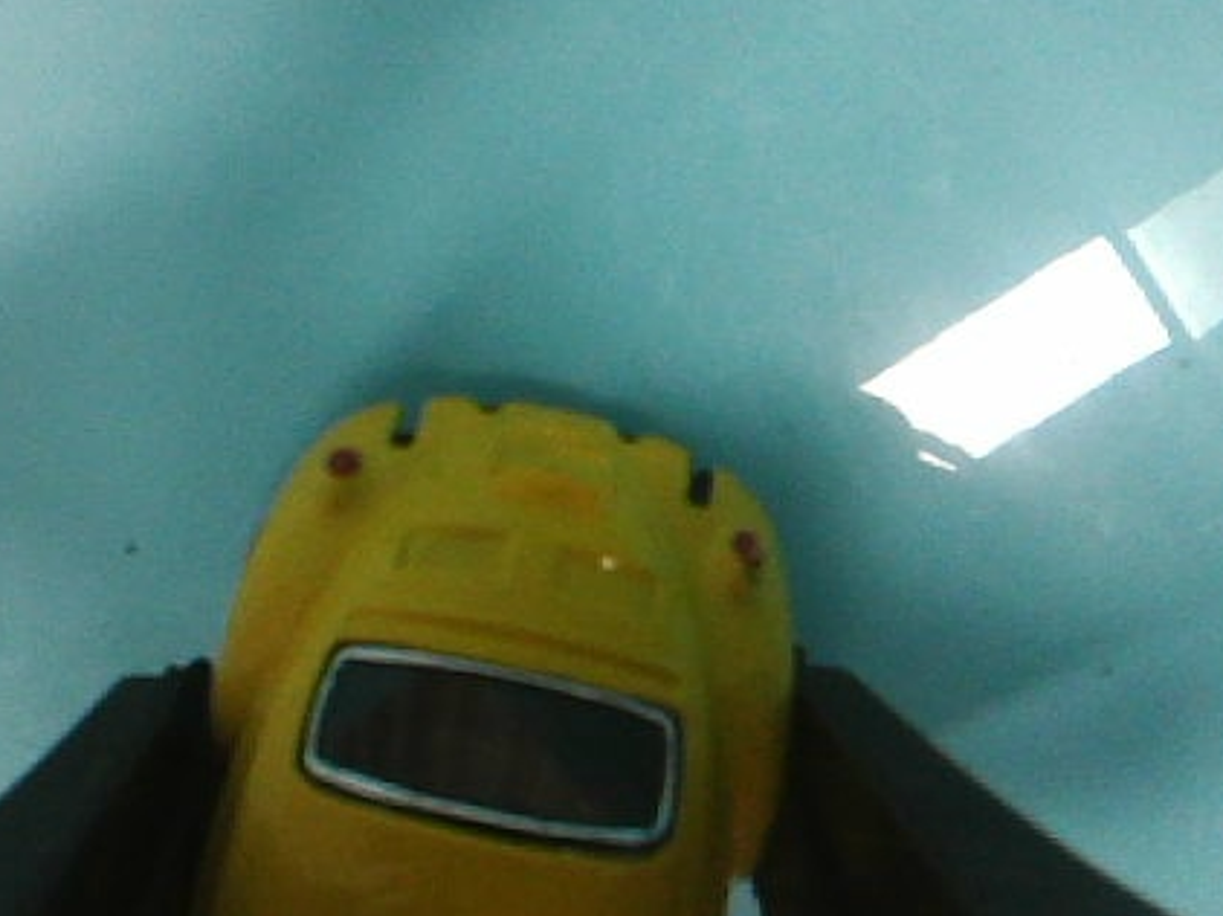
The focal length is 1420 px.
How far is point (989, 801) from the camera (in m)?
0.093
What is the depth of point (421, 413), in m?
0.119
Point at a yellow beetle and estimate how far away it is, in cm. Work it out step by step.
Position in the image: (508, 671)
Edge pixels: (226, 784), (756, 846)
Size in pixels = √((756 − 226)² + (846 − 784)²) = 534 px
Actual size ≈ 4.0 cm
Depth = focal length × actual size / size in pixels = 1420 × 4.0 / 534 = 10.6 cm
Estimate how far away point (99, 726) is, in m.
0.106
